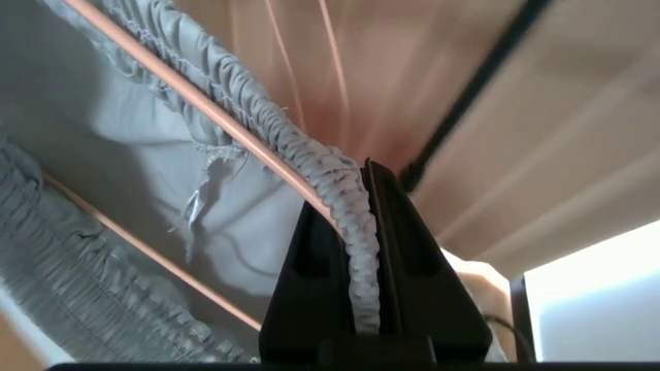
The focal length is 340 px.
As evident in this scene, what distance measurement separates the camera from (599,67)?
51.0 cm

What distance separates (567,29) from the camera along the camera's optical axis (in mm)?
463

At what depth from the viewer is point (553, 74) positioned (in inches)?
20.77

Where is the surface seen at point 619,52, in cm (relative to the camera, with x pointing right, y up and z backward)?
(42.5, 19.9, -48.6)

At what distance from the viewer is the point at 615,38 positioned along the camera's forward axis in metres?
0.47

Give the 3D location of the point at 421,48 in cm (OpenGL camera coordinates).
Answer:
(14.1, 21.1, -50.9)

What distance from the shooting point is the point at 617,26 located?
1.487 feet

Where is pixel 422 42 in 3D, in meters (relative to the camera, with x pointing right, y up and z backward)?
(0.140, 0.217, -0.501)

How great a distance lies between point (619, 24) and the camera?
450mm

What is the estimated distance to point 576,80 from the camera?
0.53 m

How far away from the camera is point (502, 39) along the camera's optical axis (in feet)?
1.58

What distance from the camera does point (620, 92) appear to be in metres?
0.54
